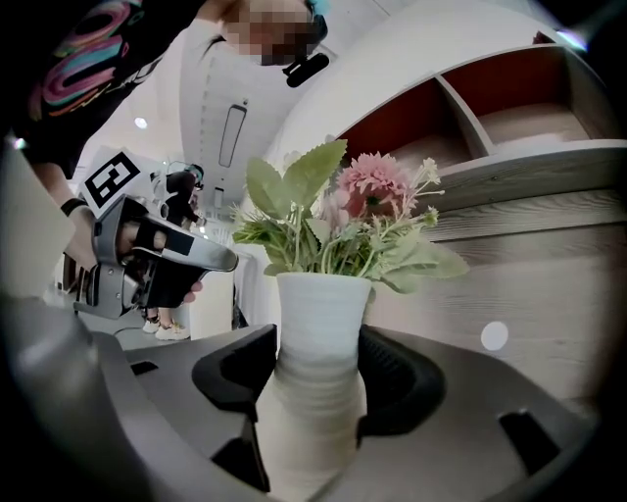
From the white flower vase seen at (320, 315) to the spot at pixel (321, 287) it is 15 mm.
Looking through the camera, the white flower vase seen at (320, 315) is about 73 mm away.
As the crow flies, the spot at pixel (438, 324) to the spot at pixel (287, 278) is 307 mm.
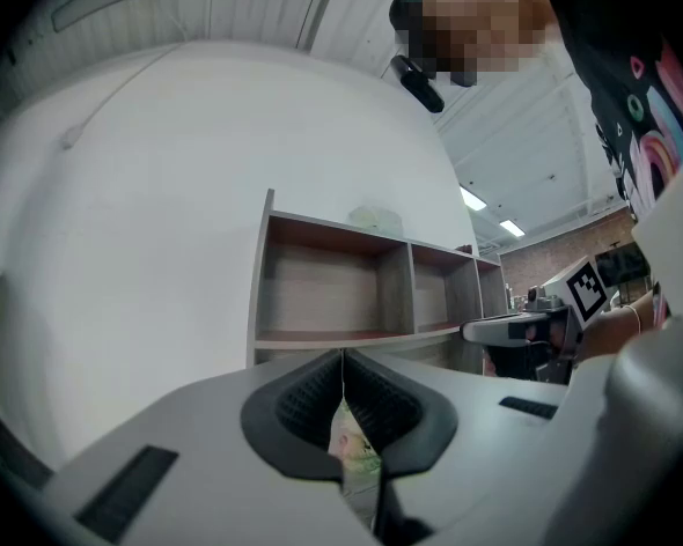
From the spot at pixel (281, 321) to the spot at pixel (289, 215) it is 234 mm.
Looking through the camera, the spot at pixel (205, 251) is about 340 mm away.
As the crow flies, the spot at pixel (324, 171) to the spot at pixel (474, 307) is 654 mm.
